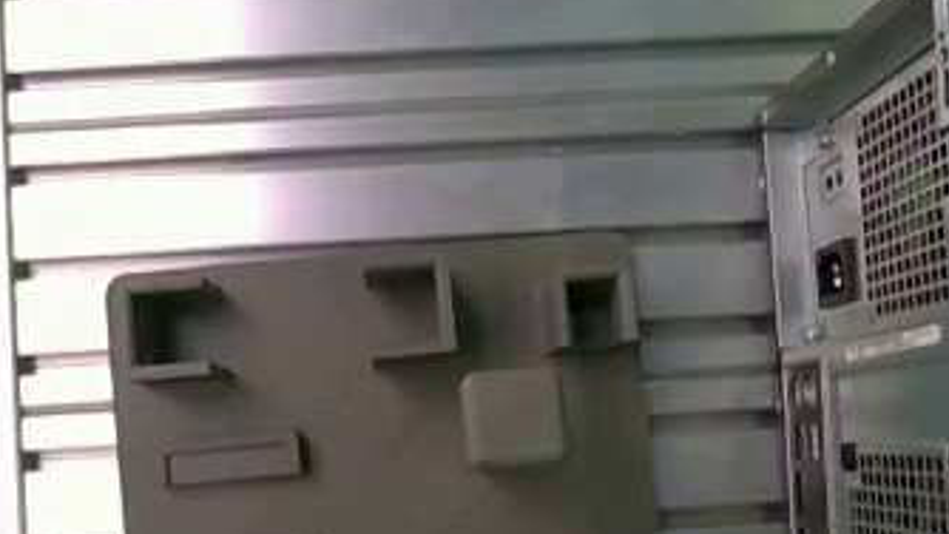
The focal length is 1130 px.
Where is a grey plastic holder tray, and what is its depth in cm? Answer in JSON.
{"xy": [390, 521], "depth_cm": 46.1}
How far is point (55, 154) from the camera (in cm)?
47.2
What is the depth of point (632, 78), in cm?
47.7
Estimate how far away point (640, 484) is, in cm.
46.6
